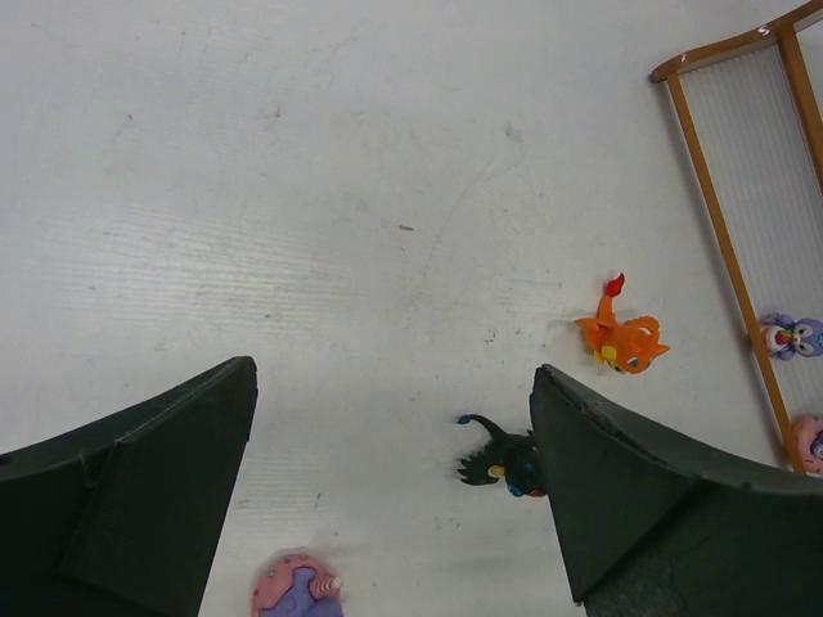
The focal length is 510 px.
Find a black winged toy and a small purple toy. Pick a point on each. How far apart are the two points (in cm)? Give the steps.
Black winged toy: pixel (509, 456), depth ≈ 37.8 cm
Small purple toy: pixel (787, 337), depth ≈ 48.4 cm
Difference across the image ≈ 30.4 cm
Depth difference = 48.4 - 37.8 = 10.6 cm
Straight-line distance = √(difference across the image² + depth difference²) = √(30.4² + 10.6²) = 32.2 cm
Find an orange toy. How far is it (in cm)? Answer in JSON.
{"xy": [626, 347], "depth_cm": 39.3}
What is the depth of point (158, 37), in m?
0.34
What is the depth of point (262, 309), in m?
0.35
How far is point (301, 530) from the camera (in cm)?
35.8
